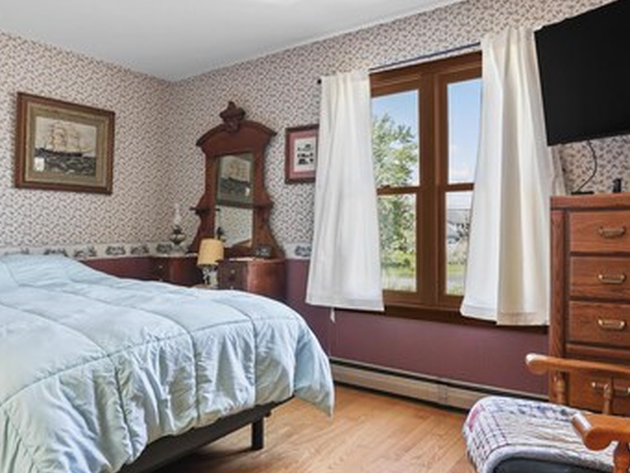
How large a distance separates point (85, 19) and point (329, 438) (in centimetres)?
306

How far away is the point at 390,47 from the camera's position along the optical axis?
343 centimetres

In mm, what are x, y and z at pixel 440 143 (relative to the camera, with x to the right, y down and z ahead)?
(790, -603, 3301)

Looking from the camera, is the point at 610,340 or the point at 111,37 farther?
the point at 111,37

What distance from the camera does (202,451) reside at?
246 cm

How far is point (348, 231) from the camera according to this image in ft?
11.4

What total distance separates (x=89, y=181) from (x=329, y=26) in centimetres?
223

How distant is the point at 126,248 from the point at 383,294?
2272 millimetres

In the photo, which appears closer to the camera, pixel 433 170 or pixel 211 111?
pixel 433 170

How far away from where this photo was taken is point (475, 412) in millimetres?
1735

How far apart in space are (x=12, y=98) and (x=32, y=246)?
1.08 m

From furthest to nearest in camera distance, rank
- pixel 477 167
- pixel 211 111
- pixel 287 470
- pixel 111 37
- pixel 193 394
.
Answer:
pixel 211 111, pixel 111 37, pixel 477 167, pixel 287 470, pixel 193 394

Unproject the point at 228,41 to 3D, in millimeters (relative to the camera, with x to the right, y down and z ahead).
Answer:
(-673, -1479, 3724)

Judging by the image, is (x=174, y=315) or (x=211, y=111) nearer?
(x=174, y=315)

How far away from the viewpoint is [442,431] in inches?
111

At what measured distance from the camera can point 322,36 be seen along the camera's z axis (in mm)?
3684

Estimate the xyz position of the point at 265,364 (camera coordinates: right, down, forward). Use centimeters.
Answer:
(-23, 57, 220)

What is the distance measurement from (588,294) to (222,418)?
1.61m

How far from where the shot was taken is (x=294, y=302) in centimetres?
382

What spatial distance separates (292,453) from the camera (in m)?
2.47

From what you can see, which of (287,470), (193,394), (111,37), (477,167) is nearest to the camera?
(193,394)

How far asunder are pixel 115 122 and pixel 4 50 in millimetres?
967

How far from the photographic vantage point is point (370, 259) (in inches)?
135
